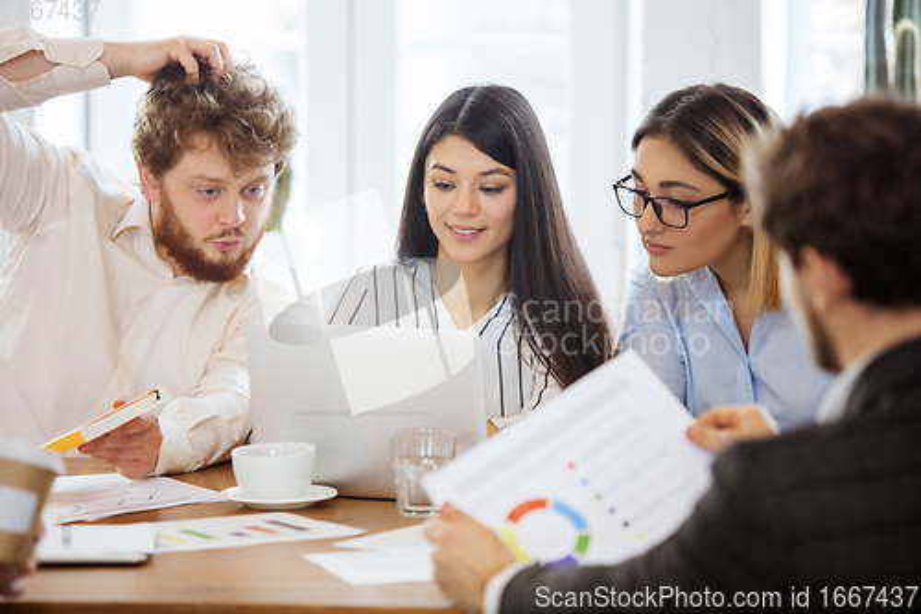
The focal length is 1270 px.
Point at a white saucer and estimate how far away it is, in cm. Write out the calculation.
Location: (282, 504)
Edge pixels: (223, 495), (338, 493)
Span in the image = √((338 - 223)² + (495 - 493)²) = 115 px
Physical span ≈ 13.1 cm
Depth = focal length · physical span / span in the image = 1270 · 13.1 / 115 = 144.7 cm
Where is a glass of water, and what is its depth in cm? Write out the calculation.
Location: (417, 465)
Edge pixels: (406, 515), (428, 428)
Span in the image = √((428 - 406)² + (515 - 428)²) = 90 px
Physical span ≈ 9.9 cm
Depth = focal length · physical span / span in the image = 1270 · 9.9 / 90 = 139.7 cm
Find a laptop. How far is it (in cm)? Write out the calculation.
Location: (361, 393)
Edge pixels: (251, 393), (483, 395)
Span in the image = √((483 - 251)² + (395 - 393)²) = 232 px
Physical span ≈ 26.6 cm
Depth = focal length · physical span / span in the image = 1270 · 26.6 / 232 = 145.6 cm
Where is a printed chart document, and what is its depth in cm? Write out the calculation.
Location: (586, 471)
Edge pixels: (439, 504), (708, 452)
Span in the image = √((708 - 439)² + (504 - 452)²) = 274 px
Physical span ≈ 25.1 cm
Depth = focal length · physical span / span in the image = 1270 · 25.1 / 274 = 116.3 cm
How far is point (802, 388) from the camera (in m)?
1.755
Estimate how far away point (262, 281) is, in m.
1.947
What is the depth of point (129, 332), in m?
1.899
